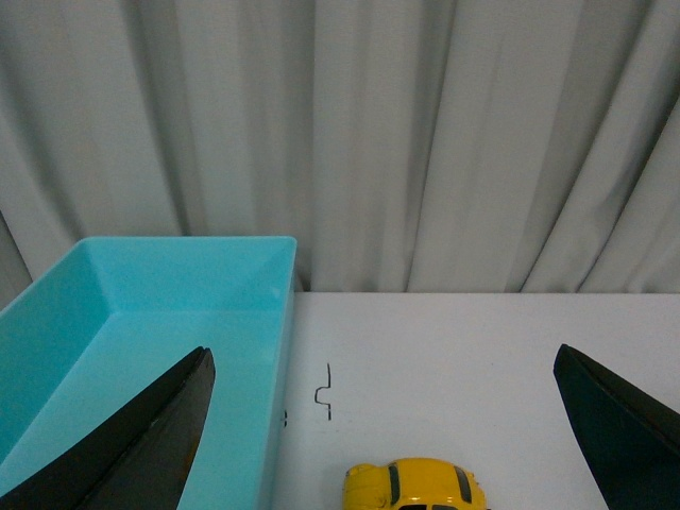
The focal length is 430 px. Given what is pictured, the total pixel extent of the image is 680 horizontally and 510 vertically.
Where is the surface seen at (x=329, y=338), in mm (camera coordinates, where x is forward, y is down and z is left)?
(482, 88, 11)

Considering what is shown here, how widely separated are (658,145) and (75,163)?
622mm

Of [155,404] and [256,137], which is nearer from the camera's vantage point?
[155,404]

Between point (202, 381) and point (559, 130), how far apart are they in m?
0.48

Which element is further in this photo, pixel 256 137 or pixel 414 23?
pixel 256 137

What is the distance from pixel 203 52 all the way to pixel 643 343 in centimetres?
56.2

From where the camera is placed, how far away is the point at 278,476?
344 mm

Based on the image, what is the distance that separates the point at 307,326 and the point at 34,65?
1.233 feet

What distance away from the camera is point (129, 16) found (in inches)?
14.40

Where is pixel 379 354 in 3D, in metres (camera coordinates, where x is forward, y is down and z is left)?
(0.463, 0.102, -0.044)

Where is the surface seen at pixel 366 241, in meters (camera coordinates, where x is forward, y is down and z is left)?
(0.510, -0.023, -0.032)

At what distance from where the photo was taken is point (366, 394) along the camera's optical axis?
1.368 feet

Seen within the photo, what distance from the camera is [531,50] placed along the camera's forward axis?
15.40 inches

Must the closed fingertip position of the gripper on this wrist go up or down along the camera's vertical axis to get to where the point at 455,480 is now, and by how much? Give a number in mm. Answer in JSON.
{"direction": "down", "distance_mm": 136}

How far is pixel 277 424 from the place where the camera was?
0.33m

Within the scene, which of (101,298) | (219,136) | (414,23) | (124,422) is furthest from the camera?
(101,298)

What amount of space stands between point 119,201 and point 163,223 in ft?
0.17

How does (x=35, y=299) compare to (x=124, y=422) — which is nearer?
(x=124, y=422)

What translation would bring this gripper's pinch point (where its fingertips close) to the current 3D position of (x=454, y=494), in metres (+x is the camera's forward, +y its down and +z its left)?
(0.192, 0.141, -0.071)

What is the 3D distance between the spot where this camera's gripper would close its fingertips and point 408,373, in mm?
358

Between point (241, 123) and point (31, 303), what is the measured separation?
0.26 meters

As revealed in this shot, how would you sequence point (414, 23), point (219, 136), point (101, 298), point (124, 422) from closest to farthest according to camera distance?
point (124, 422) < point (414, 23) < point (219, 136) < point (101, 298)

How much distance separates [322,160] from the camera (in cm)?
44.2

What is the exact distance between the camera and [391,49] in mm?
385

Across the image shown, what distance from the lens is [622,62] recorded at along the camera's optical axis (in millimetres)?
420

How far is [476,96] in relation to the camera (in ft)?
1.34

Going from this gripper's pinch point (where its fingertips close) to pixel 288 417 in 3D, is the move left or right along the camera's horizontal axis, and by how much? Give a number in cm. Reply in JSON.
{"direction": "left", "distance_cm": 5.6}
